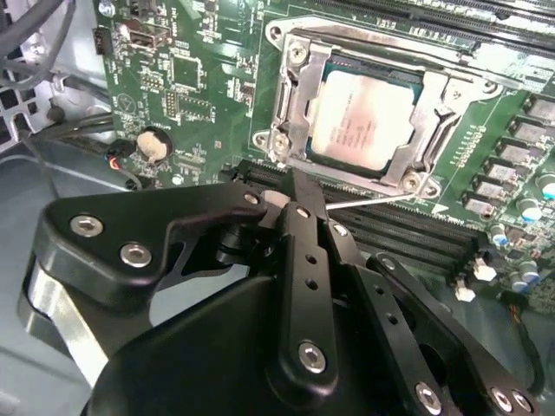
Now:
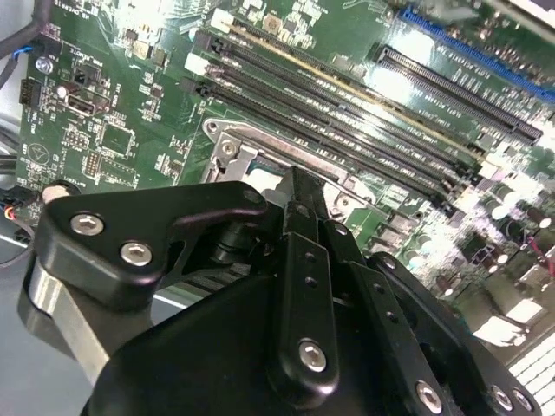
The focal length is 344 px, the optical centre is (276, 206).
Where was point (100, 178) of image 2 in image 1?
[180, 117]
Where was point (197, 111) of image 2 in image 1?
[256, 17]
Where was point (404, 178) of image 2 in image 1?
[549, 40]
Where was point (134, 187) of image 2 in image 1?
[213, 122]
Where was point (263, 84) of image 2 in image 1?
out of view
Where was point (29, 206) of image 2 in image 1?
[131, 156]
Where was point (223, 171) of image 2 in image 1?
[296, 83]
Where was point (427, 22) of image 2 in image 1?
out of view
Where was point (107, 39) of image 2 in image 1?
out of view
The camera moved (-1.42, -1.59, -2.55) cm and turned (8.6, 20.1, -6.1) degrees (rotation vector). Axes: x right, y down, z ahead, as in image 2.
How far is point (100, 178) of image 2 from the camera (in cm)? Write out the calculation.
Match in image 1: (180, 117)
Lens distortion: small
Corrected for the turn = (180, 117) rotated by (-8.6, -20.1, 6.1) degrees = (45, 142)
Shift in x = 45 - 100 = -55 px
Pixels from centre = 45 - 276 = -231 px
Depth = (focal length × move right - pixels from centre × move ahead) / shift = (344 × (-1.42) - (-231) × (-2.55)) / (-55) = (-488.48 - 589.05) / (-55) = -1077.53 / (-55) = 19.6 cm
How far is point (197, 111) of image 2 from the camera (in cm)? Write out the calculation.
Match in image 1: (256, 17)
Lens distortion: small
Corrected for the turn = (256, 17) rotated by (-8.6, -20.1, 6.1) degrees = (152, 61)
Shift in y = 61 - 111 = -50 px
Pixels from centre = 61 - 206 = -145 px
Depth = (focal length × move down - pixels from centre × move ahead) / shift = (344 × (-1.59) - (-145) × (-2.55)) / (-50) = (-546.96 - 369.75) / (-50) = -916.71 / (-50) = 18.3 cm
